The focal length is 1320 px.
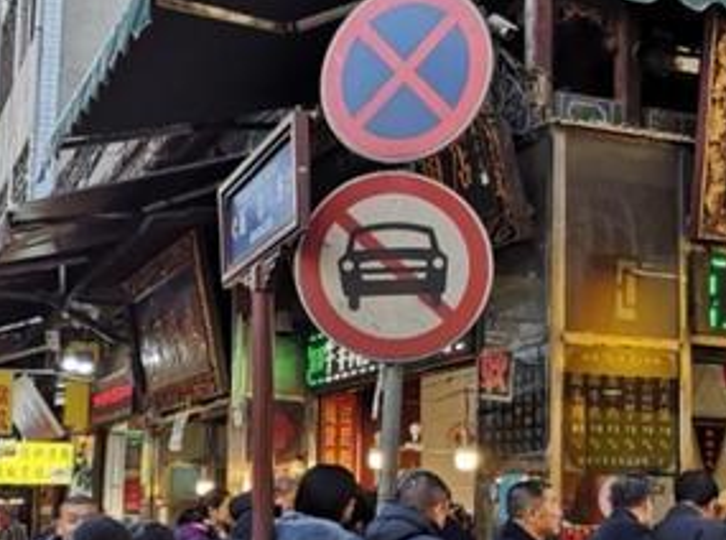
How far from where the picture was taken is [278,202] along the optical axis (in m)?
5.87

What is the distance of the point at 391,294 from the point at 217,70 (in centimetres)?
388

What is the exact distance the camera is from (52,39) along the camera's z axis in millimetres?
22672

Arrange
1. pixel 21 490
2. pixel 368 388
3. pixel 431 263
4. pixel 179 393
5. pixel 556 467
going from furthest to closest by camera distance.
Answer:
pixel 21 490 → pixel 179 393 → pixel 368 388 → pixel 556 467 → pixel 431 263

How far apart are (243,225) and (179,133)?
451cm

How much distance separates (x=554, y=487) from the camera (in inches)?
271

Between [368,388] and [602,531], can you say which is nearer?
[602,531]

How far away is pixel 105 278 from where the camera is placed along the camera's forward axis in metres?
15.3

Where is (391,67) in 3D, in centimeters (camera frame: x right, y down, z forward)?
(12, -85, 563)

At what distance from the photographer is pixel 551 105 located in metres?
7.41

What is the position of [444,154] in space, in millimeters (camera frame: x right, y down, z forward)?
(504, -713, 8157)

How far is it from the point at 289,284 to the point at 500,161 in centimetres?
414

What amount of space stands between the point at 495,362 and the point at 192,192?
508 cm

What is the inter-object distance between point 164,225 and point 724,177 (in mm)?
6295

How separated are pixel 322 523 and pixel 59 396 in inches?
527

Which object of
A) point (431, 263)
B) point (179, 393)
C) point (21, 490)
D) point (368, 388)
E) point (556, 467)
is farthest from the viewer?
point (21, 490)

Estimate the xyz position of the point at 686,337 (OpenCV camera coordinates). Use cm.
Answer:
(185, 39, 742)

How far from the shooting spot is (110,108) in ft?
30.2

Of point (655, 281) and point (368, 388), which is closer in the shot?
point (655, 281)

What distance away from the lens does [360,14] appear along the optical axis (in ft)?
18.8

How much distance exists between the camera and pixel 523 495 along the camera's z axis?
5969 millimetres

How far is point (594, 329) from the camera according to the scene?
7.13 metres
